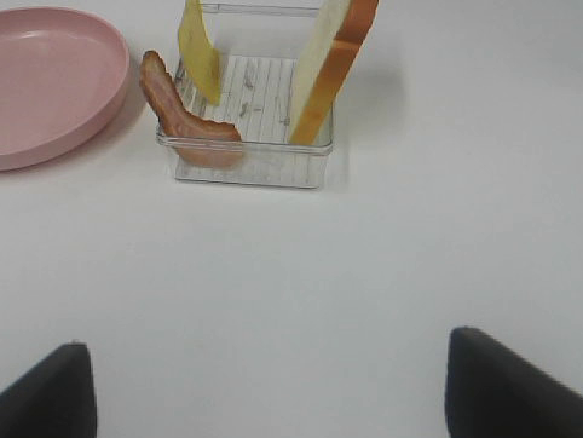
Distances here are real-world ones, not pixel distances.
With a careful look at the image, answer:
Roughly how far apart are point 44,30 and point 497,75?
0.44 meters

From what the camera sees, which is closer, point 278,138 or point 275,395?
point 275,395

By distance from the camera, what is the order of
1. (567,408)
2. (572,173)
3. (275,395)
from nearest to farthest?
(567,408) → (275,395) → (572,173)

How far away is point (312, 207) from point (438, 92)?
184 millimetres

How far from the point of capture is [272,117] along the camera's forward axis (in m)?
0.53

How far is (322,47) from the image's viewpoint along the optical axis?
0.46 m

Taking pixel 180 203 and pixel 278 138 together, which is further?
pixel 278 138

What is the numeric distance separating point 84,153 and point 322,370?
0.890 ft

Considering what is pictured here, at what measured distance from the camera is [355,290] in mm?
418

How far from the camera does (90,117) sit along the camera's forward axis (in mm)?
479

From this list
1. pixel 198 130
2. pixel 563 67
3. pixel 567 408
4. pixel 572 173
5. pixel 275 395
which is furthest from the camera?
pixel 563 67

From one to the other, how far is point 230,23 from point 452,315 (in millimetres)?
337

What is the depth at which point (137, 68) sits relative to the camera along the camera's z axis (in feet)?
1.88

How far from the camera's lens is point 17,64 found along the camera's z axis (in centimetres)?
56.1

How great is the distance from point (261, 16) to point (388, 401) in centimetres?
36.4

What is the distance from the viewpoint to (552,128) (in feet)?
1.75

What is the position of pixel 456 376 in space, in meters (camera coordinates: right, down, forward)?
(0.031, 0.030, 0.116)

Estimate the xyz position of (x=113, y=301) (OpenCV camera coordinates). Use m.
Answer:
(-0.121, 0.056, 0.405)

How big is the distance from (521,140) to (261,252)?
9.74 inches

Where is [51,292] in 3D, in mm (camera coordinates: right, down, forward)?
(-165, 50, 409)

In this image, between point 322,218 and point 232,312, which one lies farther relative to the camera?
point 322,218

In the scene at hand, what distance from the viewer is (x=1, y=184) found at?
47.2 cm

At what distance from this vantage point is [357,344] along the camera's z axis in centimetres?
39.1
